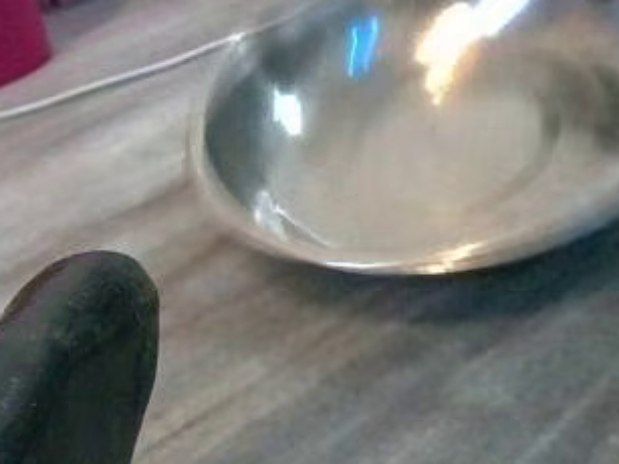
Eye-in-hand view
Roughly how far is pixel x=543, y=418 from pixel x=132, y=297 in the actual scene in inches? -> 4.2
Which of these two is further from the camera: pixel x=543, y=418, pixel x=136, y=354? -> pixel x=543, y=418
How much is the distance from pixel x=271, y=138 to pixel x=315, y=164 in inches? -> 1.0
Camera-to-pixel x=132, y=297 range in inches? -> 3.7
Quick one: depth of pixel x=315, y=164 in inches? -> 10.8
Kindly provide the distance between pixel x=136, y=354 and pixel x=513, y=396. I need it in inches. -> 4.1
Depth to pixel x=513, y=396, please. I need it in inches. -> 6.9
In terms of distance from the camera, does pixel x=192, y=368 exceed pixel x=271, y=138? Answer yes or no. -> No.
